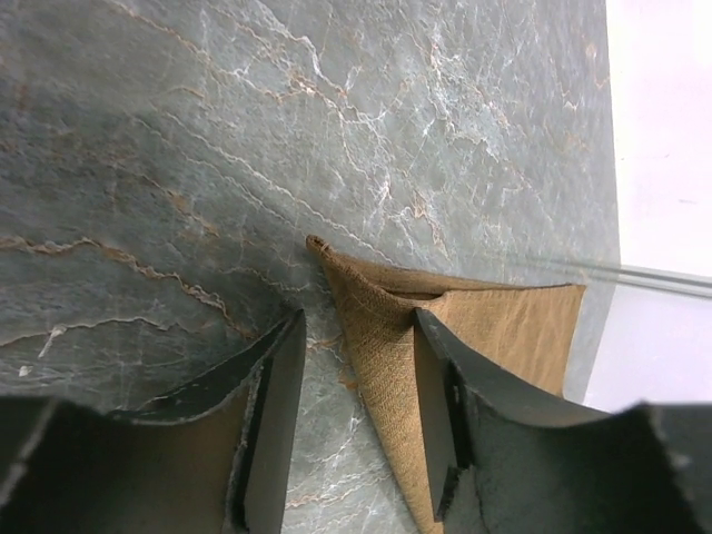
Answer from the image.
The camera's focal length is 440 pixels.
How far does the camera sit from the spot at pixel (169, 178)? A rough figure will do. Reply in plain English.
Maybe 109 mm.
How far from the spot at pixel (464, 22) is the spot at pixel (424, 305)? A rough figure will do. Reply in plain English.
Estimated: 137 mm.
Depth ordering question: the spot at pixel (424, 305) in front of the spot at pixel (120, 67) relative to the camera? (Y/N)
N.
